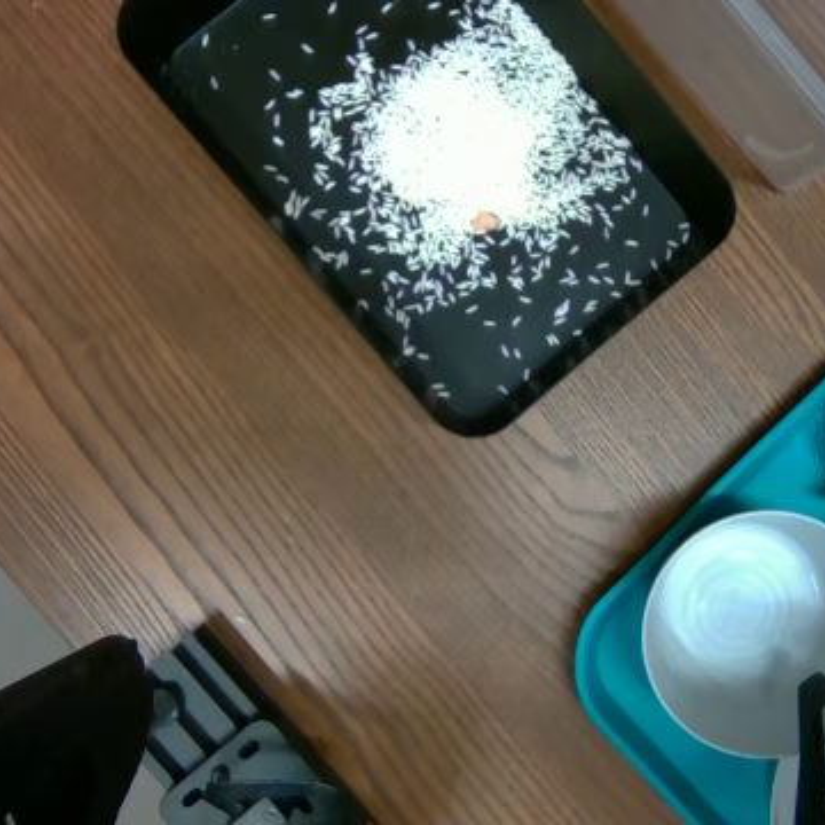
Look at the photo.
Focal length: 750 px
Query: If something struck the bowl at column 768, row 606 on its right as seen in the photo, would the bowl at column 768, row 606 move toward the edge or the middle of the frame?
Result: the middle
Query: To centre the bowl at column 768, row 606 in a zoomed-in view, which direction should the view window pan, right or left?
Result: right
